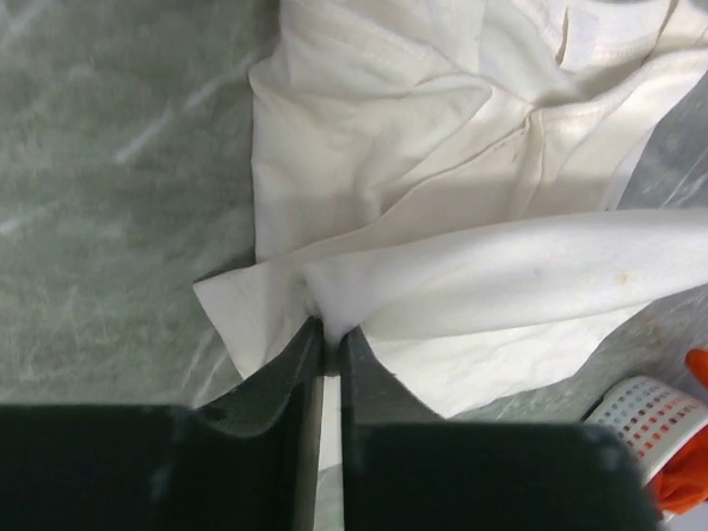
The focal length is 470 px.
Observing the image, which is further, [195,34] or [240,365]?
[240,365]

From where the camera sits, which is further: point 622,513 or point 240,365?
point 240,365

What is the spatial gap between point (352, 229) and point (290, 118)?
5.9 centimetres

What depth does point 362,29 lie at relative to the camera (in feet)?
0.54

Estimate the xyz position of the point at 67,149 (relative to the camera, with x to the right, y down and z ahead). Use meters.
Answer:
(-0.093, -0.037, 0.150)

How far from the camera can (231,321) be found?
204 mm

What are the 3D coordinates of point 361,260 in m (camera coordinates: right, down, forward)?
(0.002, -0.001, 0.149)

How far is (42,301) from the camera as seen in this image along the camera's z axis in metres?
0.17

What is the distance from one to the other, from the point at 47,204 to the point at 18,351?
6.1 cm

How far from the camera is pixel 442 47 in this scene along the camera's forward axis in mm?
192

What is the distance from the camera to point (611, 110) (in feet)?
0.85

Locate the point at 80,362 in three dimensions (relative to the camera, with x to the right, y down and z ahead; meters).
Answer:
(-0.112, 0.040, 0.188)

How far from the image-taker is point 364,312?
14.3 centimetres

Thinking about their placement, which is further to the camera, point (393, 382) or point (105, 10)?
point (105, 10)

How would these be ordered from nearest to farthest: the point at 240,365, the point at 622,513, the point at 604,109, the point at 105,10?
the point at 622,513 → the point at 105,10 → the point at 240,365 → the point at 604,109

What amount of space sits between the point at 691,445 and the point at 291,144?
559 millimetres

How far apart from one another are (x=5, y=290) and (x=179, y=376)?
0.266ft

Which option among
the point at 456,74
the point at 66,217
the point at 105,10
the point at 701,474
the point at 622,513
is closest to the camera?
the point at 622,513

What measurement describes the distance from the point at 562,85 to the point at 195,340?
220 millimetres

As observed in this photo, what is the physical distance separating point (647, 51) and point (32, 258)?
1.038 ft

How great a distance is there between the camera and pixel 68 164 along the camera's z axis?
0.500ft

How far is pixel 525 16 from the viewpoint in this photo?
210mm

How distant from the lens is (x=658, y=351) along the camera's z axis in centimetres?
54.2
